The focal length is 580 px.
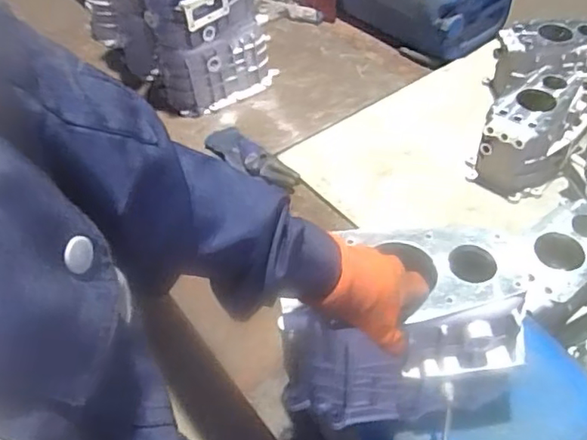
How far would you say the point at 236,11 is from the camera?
4.529 ft

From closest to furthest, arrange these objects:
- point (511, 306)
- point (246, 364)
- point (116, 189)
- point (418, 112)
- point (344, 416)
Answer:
point (116, 189)
point (511, 306)
point (344, 416)
point (246, 364)
point (418, 112)

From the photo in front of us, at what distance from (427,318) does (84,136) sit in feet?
1.203

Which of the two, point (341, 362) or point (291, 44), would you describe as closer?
point (341, 362)

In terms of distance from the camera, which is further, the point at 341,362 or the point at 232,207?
the point at 341,362

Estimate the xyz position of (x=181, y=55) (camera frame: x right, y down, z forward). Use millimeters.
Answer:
(-251, -374, 1379)

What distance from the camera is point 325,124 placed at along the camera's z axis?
1.421 m

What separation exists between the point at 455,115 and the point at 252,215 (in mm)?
1089

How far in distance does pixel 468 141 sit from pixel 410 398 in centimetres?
81.0

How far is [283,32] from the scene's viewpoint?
172.2 centimetres

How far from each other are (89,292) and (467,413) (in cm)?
53.7

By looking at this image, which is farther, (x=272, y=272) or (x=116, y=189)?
(x=272, y=272)

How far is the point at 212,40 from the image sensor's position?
4.498 feet

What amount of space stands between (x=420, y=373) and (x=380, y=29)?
128.1cm

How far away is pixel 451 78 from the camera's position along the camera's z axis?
1529 mm

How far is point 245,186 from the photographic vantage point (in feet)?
1.385

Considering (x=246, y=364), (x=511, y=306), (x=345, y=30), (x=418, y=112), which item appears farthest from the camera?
(x=345, y=30)

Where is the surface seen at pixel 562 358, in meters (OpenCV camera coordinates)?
(0.331, 0.171, 0.680)

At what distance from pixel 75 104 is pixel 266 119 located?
1.145 m

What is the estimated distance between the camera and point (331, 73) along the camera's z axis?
1.567m

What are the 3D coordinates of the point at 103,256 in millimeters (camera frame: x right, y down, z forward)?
(-76, 15, 241)

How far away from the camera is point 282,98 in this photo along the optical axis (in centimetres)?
150.5

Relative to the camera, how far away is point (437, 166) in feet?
4.241
